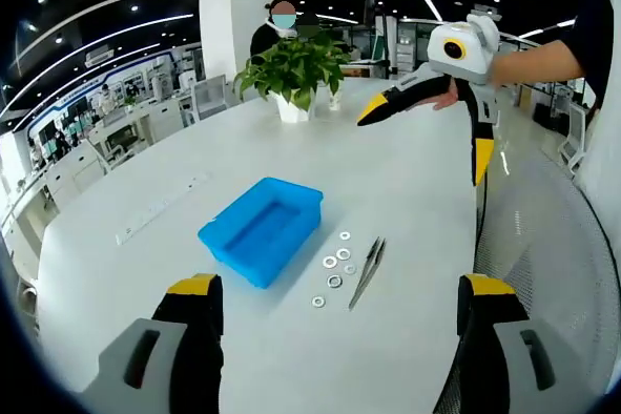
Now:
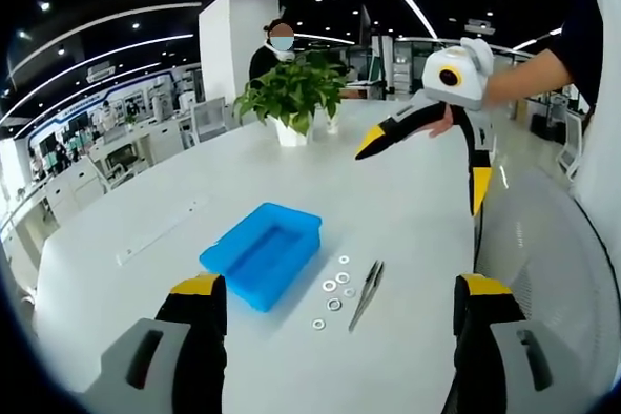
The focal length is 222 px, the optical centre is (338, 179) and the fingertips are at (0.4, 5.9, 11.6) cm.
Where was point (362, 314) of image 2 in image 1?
[363, 292]
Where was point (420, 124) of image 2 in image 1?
[424, 96]
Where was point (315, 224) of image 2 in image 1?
[316, 199]
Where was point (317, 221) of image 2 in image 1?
[319, 195]
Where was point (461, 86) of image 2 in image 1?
[466, 59]
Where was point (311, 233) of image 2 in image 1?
[312, 208]
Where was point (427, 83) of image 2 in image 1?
[431, 55]
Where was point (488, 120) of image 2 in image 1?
[492, 95]
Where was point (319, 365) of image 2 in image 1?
[318, 343]
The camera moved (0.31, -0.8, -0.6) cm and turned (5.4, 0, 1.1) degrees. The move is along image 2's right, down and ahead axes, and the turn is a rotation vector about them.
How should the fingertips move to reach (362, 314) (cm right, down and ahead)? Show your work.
Match in image 1: (363, 292)
Lens distortion: too large to triangulate
Depth by eye ~ 23.9 cm
Right of the camera ~ 3.1 cm
Down from the camera ~ 16.9 cm
Offset = (right, down, depth) - fingertips = (3.1, 16.9, 23.9) - (0.4, 5.9, 11.6) = (2.7, 11.0, 12.3) cm
Would the fingertips close on that exact spot? no
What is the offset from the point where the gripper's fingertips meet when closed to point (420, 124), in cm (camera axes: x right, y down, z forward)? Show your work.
Match in image 1: (424, 96)
Lens distortion: too large to triangulate
Depth by eye ~ 26.0 cm
Right of the camera ~ 10.4 cm
Down from the camera ~ -6.9 cm
Offset = (right, down, depth) - fingertips = (10.4, -6.9, 26.0) - (0.4, 5.9, 11.6) = (10.0, -12.8, 14.4) cm
Would the fingertips close on that exact spot? no
